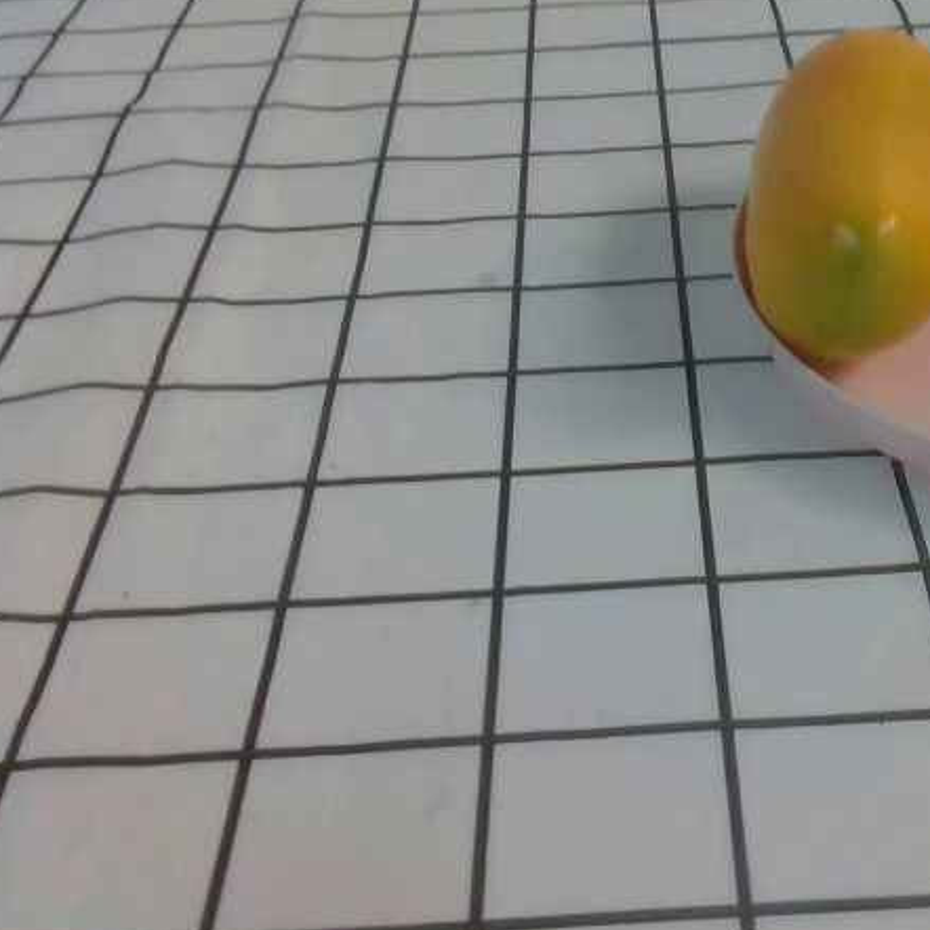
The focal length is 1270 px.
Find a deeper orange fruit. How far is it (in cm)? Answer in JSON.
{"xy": [861, 194], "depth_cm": 28.7}
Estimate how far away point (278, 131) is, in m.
0.459
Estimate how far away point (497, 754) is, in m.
0.256
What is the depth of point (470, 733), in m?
0.260
